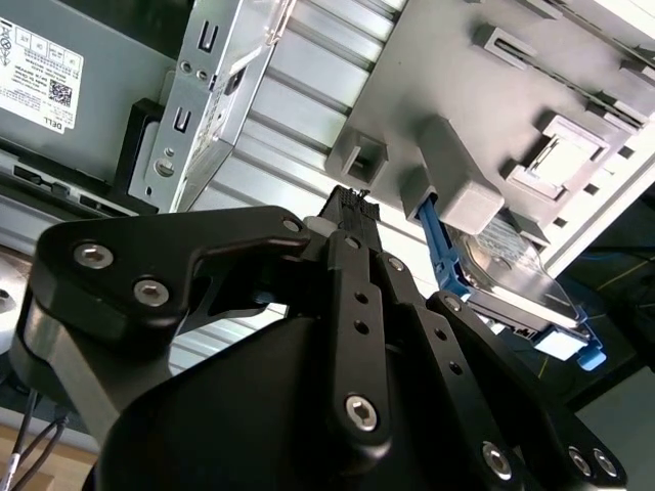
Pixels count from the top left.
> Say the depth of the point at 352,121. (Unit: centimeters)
about 34 centimeters
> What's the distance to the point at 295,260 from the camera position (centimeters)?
about 11 centimeters
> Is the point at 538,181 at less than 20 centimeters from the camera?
no
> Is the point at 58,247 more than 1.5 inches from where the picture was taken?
yes
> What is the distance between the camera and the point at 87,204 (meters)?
about 0.21 meters
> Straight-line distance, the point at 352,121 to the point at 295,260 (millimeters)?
about 260 millimeters
